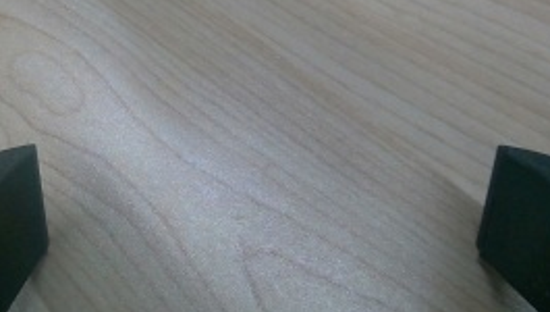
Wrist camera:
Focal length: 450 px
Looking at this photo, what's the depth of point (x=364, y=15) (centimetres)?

11.6cm.

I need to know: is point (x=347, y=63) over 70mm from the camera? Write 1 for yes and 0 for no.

1

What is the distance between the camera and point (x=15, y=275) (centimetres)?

6.8cm.

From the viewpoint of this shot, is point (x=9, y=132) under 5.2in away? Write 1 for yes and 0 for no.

1

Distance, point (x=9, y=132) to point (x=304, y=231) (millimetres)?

67mm.

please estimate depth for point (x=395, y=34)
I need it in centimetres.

11.5cm.

